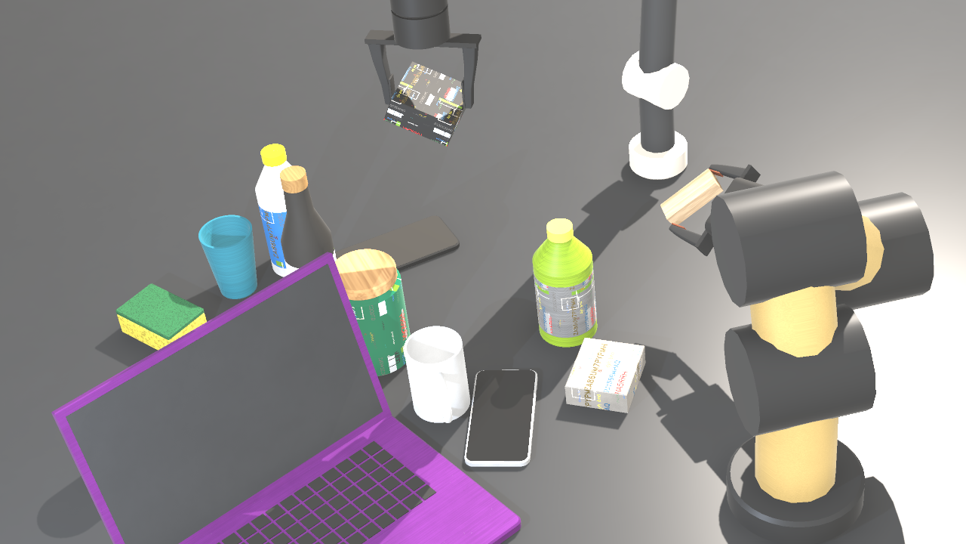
Where along the depth axis is the spot at pixel (581,400), counting from the camera? 190 centimeters
how far away is the box @ (605,375) from the camera in this shot 190 centimeters
The bottle @ (564,287) is less than 80 centimeters from camera, true? nope
